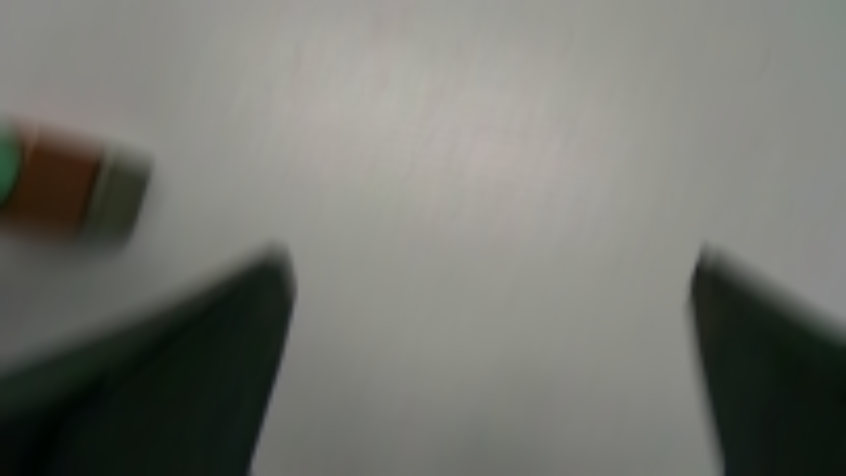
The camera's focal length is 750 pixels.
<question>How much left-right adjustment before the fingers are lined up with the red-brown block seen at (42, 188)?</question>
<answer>left: 14.6 cm</answer>
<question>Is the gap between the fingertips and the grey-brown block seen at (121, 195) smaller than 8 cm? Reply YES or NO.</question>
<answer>NO</answer>
